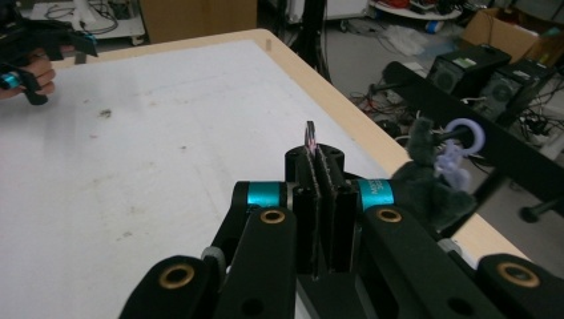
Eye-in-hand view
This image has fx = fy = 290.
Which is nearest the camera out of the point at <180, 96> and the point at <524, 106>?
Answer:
the point at <180, 96>
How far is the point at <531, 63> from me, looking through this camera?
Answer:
~1.46 metres
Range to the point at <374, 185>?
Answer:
~0.08 metres
